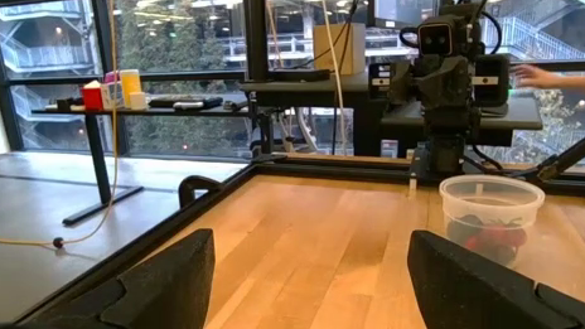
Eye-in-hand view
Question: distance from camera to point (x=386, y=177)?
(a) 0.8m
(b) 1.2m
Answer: (a)

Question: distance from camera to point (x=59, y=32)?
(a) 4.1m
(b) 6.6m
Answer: (a)

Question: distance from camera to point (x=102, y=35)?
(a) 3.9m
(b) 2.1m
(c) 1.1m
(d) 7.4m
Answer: (a)

